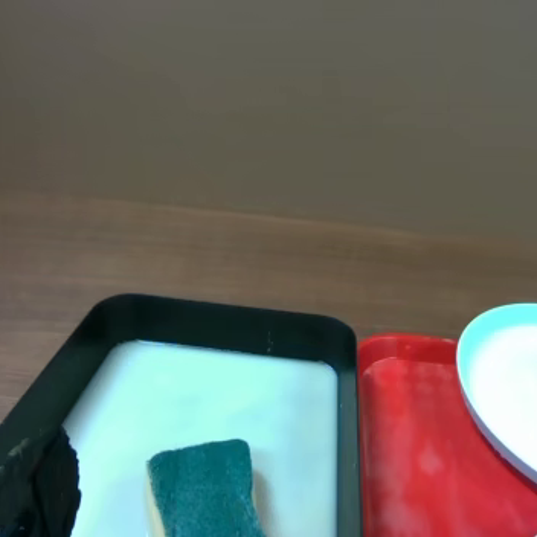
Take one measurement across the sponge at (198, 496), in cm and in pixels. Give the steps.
Real span ≈ 5.0 cm
Edge pixels: (146, 499), (250, 494)
Apparent span = √((250 − 146)² + (499 − 494)²) = 104 px
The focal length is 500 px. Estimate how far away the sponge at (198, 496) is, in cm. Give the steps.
Depth = focal length × real span / apparent span = 500 × 5.0 / 104 = 24.0 cm
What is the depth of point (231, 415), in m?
0.321
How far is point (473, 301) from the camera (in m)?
0.493
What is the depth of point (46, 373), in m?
0.284
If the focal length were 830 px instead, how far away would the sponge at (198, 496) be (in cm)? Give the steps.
Depth = focal length × real span / apparent span = 830 × 5.0 / 104 = 39.9 cm
